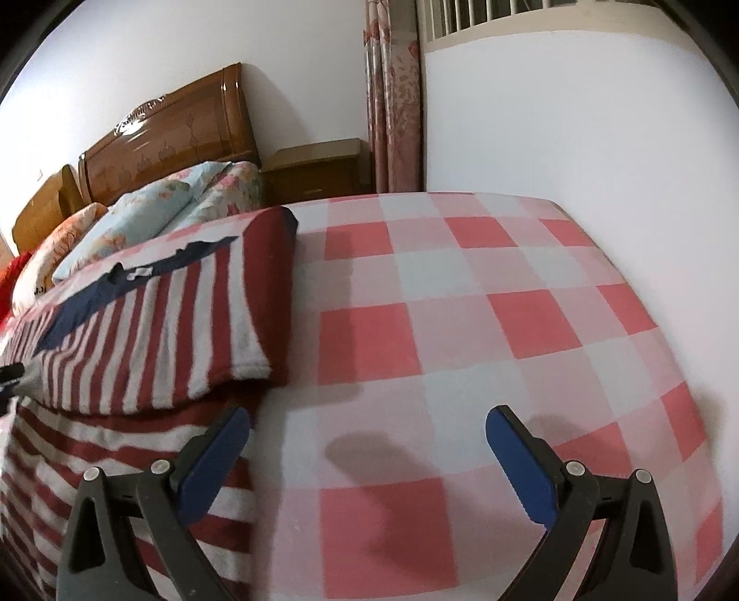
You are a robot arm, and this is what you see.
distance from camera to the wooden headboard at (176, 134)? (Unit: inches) It's about 44.3 inches away.
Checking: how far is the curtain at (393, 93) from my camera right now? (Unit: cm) That's 83.8 centimetres.
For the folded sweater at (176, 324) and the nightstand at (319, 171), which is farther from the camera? The more distant is the nightstand.
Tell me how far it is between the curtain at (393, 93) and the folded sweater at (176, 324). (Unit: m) About 1.121 metres.
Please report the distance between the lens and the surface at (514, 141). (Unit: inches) The surface at (514, 141) sits about 14.1 inches away.
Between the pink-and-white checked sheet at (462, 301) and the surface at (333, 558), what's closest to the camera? The surface at (333, 558) is closer.
